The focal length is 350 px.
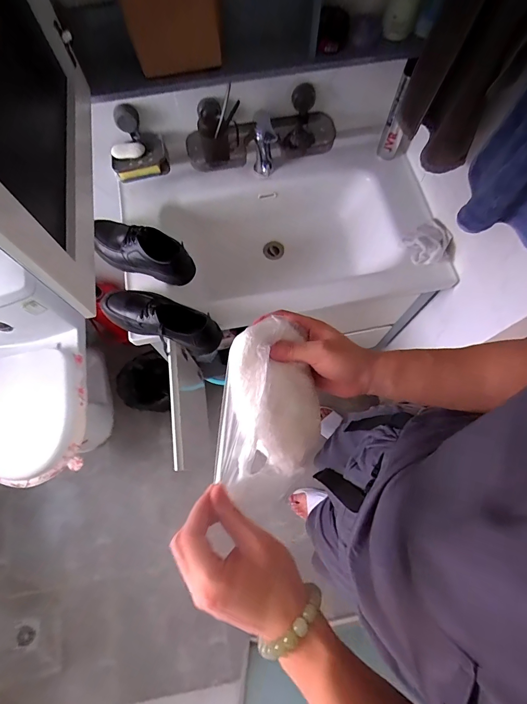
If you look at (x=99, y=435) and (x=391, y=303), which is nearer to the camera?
(x=391, y=303)

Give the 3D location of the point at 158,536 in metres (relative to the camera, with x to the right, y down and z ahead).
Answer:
(-0.397, 0.697, 1.317)

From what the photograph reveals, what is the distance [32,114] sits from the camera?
25.22 inches

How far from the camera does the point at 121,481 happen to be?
1.39 meters

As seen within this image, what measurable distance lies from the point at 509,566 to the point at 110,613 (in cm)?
152.7

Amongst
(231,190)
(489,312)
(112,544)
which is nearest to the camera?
(489,312)

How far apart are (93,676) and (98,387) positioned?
101.5 centimetres

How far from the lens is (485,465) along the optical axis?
288mm

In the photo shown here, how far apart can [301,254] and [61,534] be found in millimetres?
1407

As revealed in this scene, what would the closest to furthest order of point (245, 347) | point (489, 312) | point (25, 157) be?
point (245, 347)
point (25, 157)
point (489, 312)

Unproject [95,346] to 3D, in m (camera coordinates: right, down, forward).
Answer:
(-0.732, -0.026, 1.512)

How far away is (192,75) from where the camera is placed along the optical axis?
0.77 meters

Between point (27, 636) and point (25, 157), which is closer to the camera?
point (25, 157)

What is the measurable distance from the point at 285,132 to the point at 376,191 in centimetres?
31.2

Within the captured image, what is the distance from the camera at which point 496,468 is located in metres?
0.28

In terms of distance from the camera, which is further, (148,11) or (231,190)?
(231,190)

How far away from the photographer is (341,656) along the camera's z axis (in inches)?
11.53

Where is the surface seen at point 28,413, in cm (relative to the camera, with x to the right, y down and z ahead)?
(-77.5, 20.2, 115.0)

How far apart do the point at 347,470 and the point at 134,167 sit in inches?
34.02

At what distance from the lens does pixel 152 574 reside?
4.398ft

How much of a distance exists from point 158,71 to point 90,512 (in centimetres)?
146.5

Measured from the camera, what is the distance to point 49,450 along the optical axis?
43.34 inches

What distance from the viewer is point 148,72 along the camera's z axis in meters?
0.73
